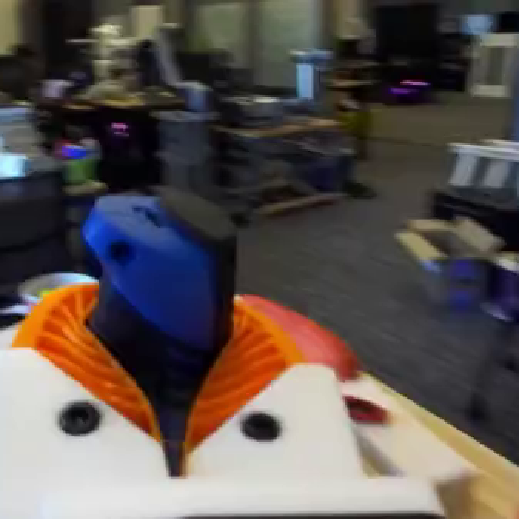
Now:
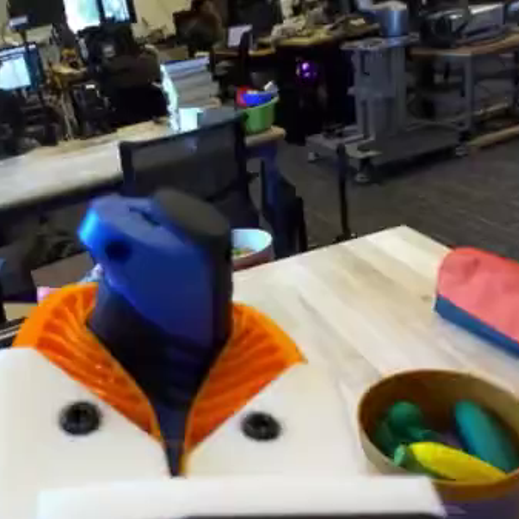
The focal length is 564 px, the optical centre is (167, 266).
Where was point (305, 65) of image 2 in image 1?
[119, 126]
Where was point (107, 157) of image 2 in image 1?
out of view
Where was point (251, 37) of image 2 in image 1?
[67, 92]
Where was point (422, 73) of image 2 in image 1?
[219, 146]
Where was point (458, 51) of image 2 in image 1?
[247, 132]
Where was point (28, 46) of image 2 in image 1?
out of view
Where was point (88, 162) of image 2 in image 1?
out of view
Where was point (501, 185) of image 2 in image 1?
[280, 248]
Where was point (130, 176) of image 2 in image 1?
out of view
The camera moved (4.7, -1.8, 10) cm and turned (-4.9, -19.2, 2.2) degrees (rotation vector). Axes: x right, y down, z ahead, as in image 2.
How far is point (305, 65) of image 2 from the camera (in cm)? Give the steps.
Match in image 1: (119, 126)
Lens distortion: small
Without the rotation = (119, 126) rotated by (4.9, 19.2, -2.2) degrees = (306, 67)
Disparity in y = 67 - 65 = 2 px, too small to triangulate
Depth by eye ≈ 463.8 cm
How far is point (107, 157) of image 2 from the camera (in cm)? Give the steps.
Match in image 1: out of view, so can't triangulate
Depth by eye ≈ 250.5 cm
